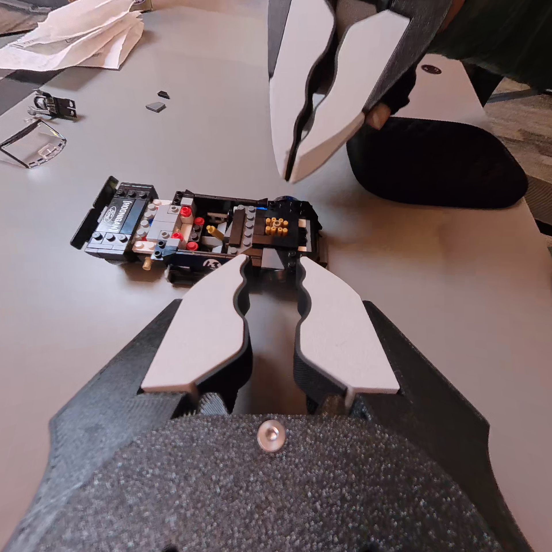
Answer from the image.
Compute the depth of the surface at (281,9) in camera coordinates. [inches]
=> 5.0
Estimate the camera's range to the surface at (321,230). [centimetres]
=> 20.6
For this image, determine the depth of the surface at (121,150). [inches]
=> 9.2
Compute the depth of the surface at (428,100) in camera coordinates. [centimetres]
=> 34.0
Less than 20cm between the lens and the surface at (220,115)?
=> No.
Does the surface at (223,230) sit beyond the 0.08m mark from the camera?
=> Yes.
